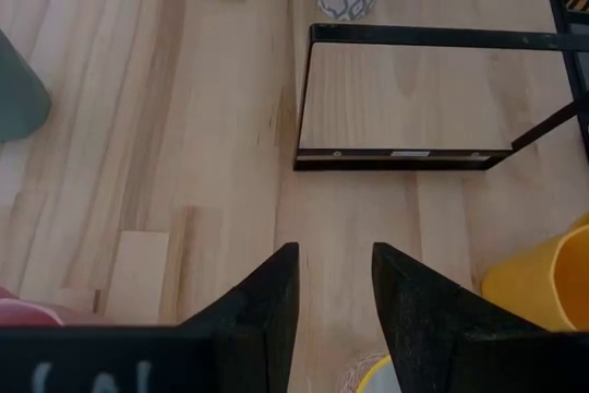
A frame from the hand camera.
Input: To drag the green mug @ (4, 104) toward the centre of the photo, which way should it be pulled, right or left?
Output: right
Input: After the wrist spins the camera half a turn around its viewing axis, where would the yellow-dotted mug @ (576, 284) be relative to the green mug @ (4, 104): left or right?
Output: left
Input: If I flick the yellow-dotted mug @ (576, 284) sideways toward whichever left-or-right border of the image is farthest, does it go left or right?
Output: left
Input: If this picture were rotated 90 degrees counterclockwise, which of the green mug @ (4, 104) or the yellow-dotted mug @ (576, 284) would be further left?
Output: the green mug
